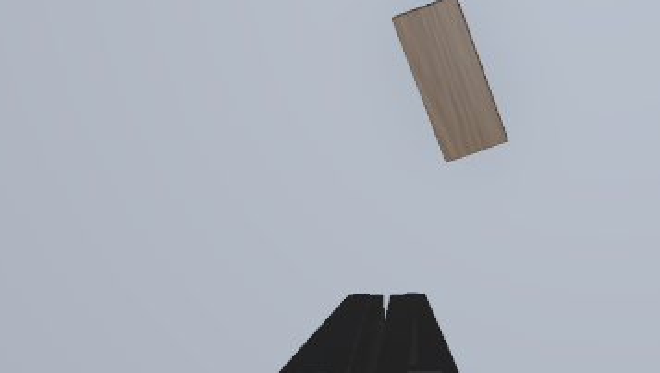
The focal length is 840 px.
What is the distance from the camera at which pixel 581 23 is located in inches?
15.33

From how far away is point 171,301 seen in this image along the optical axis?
18.13 inches

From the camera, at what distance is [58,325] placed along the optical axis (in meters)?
0.474

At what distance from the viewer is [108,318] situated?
0.468 m

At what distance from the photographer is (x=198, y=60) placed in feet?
1.393

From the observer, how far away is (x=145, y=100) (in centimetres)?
43.4

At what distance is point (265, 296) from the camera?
45.2cm

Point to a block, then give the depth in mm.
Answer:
(450, 78), 385 mm
